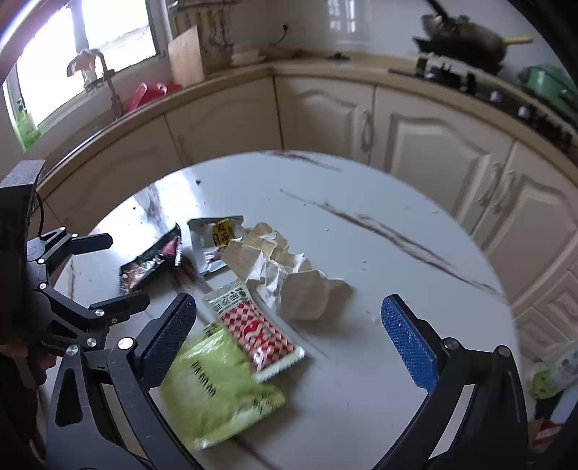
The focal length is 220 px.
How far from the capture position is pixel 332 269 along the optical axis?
7.10 inches

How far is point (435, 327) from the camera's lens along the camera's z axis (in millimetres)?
132

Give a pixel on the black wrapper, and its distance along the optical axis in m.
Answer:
(151, 262), 0.190 m

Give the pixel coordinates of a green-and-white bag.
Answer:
(553, 372)

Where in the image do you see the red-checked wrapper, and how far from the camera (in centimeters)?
[256, 325], 15.0 centimeters

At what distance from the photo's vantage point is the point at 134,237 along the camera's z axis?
0.778 feet

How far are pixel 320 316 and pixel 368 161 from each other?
0.650m

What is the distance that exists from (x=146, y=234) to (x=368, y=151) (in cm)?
65.8

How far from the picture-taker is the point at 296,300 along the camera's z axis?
5.65 inches

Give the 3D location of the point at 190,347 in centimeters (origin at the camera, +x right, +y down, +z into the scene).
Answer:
(-7.1, 8.5, 13.8)

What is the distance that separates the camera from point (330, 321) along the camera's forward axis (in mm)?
151

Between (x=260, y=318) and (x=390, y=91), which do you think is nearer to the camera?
(x=260, y=318)

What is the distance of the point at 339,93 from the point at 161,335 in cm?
72.9

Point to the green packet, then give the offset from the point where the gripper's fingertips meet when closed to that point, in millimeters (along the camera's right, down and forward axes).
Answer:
[214,387], offset (-50, 65, -13)

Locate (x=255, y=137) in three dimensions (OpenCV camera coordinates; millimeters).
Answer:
(-124, -370, 808)

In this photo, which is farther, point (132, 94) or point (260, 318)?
point (132, 94)

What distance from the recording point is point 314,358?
13.4 centimetres

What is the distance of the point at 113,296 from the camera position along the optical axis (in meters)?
0.181

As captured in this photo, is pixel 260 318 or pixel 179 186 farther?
pixel 179 186

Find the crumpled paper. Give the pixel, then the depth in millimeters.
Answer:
[285,274], 139 millimeters

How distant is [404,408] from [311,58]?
118.3cm

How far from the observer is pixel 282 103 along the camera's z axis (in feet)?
2.502
